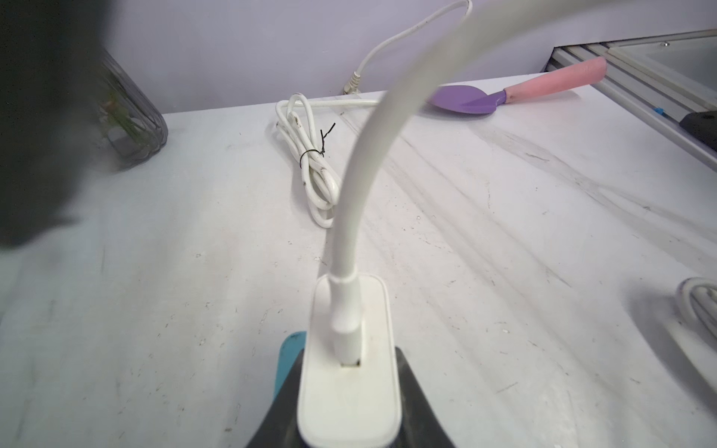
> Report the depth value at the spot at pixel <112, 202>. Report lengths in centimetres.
Estimated at 26.7 cm.
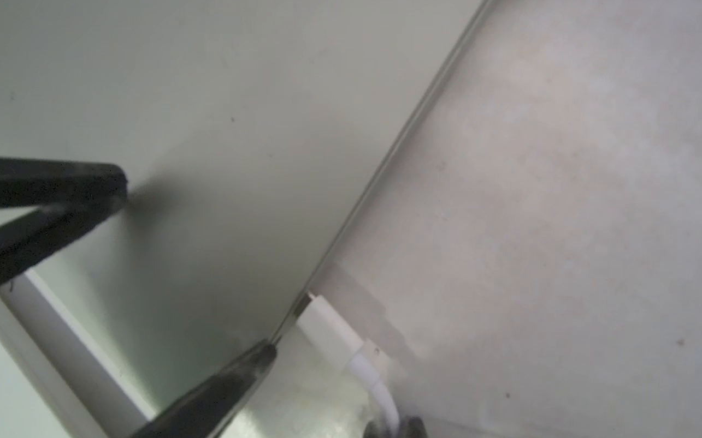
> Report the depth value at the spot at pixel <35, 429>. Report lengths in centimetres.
Estimated at 12.5 cm.
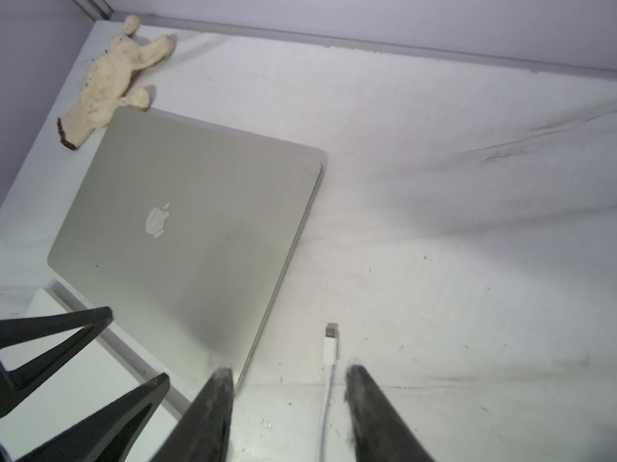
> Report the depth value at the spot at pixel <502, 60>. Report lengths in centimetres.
Estimated at 22.7 cm.
